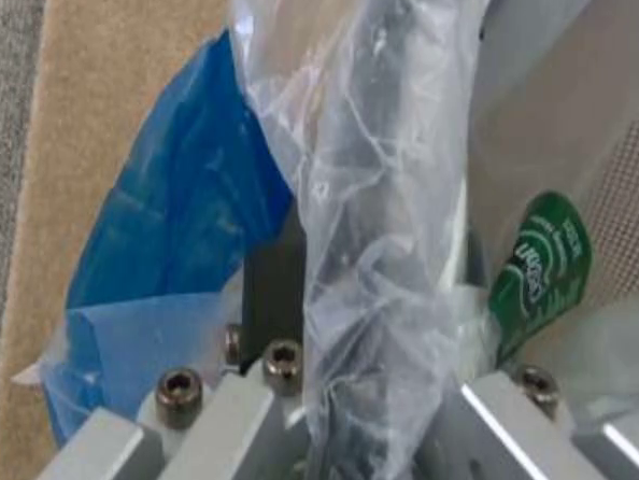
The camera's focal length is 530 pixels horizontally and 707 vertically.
A straight line from the green packet at [542, 265] to the surface at [315, 392] would be 17.1 cm long.
Along the camera's viewing axis, the green packet at [542, 265] is 23.5 cm out.
The range from the camera to the surface at [352, 409] is 9.3 cm.
Of the surface at [25, 299] and the surface at [577, 132], the one sitting further away is the surface at [25, 299].
The z-distance from the camera to the surface at [287, 446] is 9.1 cm.
Between the surface at [2, 202] and the surface at [315, 392], the one that comes first in depth is the surface at [315, 392].
The distance from the camera to the surface at [457, 466] is 9.1 cm.
